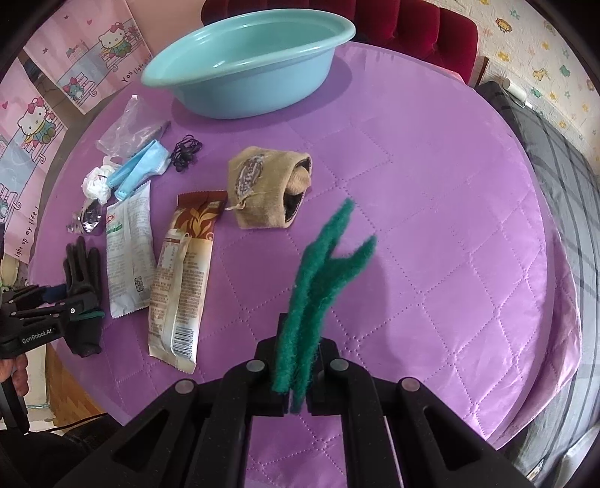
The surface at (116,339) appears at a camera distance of 176 mm.
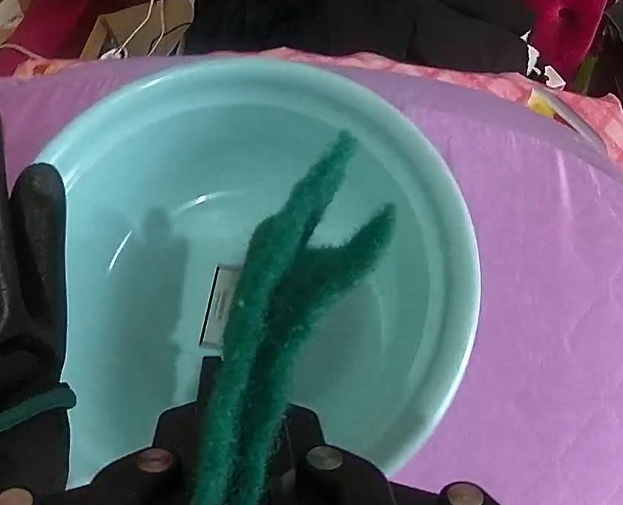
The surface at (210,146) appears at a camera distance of 309 mm.
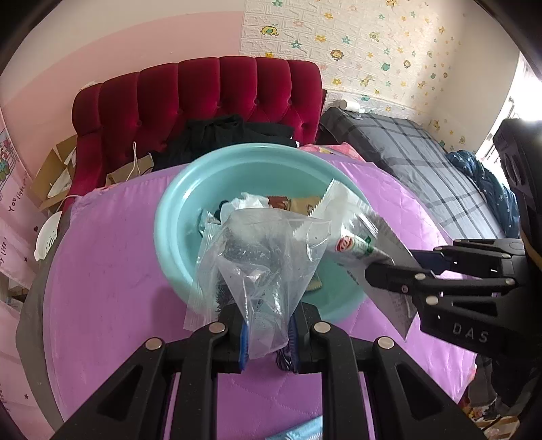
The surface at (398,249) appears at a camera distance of 140 mm.
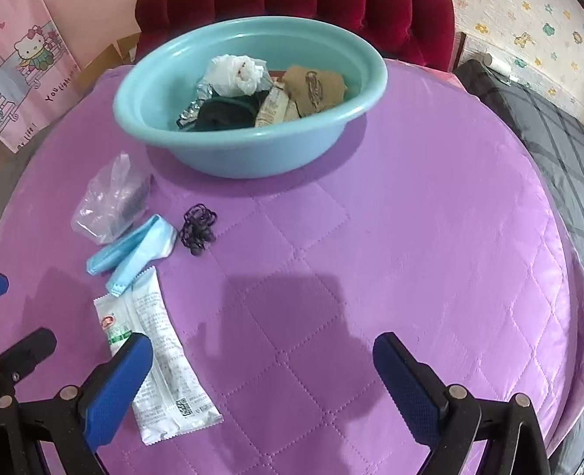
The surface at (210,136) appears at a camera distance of 158 mm.
